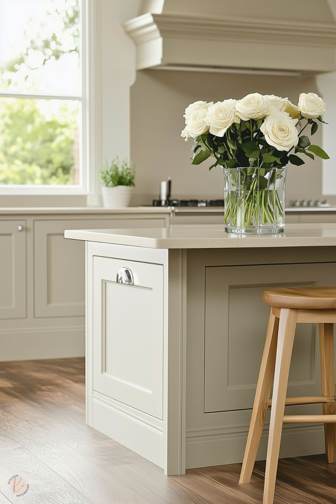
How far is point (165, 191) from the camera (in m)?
4.887
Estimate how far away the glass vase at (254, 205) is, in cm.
231.8
